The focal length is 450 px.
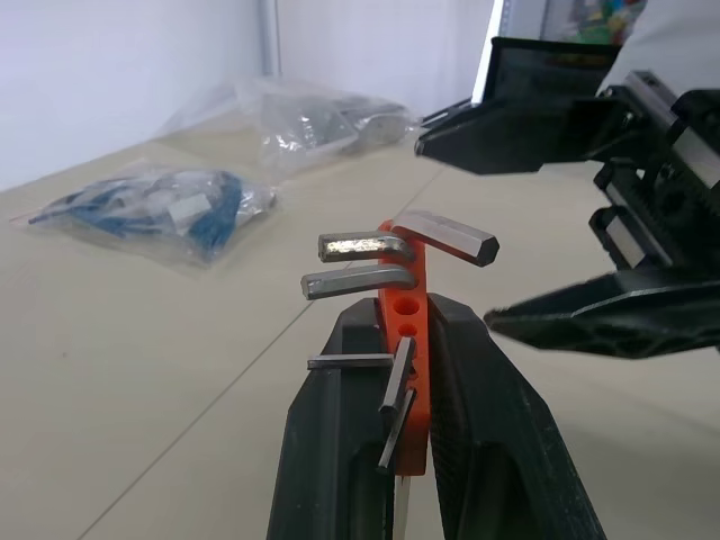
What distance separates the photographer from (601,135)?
0.154 m

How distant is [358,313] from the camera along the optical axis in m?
0.083

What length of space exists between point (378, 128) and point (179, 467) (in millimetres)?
551

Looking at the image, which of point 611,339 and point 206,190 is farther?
point 206,190

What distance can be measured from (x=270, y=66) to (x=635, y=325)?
1.143 meters

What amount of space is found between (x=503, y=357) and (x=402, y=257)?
0.027 m

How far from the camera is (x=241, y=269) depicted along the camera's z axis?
385 mm

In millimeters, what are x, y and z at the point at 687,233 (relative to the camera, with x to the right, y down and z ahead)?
(96, -12, 128)

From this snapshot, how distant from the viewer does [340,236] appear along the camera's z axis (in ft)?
0.262

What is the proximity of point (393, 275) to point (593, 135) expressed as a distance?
115 mm

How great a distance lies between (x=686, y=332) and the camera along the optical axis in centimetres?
11.5

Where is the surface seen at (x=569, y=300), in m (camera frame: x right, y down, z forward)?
(0.052, 0.007, 0.109)

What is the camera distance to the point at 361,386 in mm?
65

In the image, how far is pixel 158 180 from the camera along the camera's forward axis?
460 millimetres

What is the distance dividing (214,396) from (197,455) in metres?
0.040

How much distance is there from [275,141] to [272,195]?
4.71 inches

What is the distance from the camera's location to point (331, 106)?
24.23 inches

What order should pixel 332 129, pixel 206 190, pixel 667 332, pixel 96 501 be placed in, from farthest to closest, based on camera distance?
pixel 332 129 → pixel 206 190 → pixel 96 501 → pixel 667 332

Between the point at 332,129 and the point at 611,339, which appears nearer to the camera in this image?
the point at 611,339

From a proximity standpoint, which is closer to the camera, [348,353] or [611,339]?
[348,353]

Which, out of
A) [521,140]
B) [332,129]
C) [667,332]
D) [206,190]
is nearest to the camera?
[667,332]

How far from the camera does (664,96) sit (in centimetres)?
14.1

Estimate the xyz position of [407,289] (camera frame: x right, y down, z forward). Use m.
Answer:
(0.009, 0.003, 0.084)
